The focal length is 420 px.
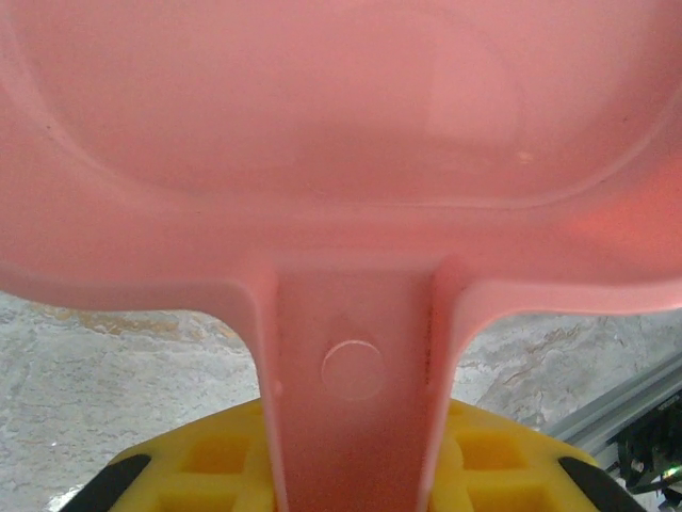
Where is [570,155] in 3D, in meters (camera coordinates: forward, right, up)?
(0.077, 0.042, 0.019)

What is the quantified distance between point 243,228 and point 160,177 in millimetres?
23

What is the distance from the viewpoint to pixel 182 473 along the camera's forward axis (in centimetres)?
6.2

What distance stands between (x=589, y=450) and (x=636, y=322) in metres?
0.15

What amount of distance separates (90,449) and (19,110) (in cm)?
21.4

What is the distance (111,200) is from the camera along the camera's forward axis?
0.07 meters

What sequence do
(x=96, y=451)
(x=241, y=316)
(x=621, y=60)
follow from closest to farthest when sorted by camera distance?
1. (x=241, y=316)
2. (x=621, y=60)
3. (x=96, y=451)

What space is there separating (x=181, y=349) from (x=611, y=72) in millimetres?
238

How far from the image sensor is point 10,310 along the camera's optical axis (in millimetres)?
205

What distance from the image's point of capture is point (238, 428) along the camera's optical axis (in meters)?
0.07

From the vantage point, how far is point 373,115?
0.08m

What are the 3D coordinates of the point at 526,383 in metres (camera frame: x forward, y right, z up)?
(0.380, 0.165, -0.116)

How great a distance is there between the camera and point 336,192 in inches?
3.12

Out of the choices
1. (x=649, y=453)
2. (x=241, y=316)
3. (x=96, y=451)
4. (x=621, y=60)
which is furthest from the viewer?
(x=649, y=453)

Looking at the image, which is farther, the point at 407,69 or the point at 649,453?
the point at 649,453

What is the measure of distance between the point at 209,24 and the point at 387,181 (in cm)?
4.2

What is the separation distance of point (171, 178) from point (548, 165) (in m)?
0.07

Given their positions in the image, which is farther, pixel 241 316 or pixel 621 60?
pixel 621 60

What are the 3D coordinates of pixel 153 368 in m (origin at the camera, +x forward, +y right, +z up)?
(0.236, -0.109, -0.063)

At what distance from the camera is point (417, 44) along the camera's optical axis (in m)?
0.07

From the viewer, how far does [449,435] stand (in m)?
0.07

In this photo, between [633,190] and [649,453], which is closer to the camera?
[633,190]

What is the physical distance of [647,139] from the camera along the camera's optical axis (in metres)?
0.07
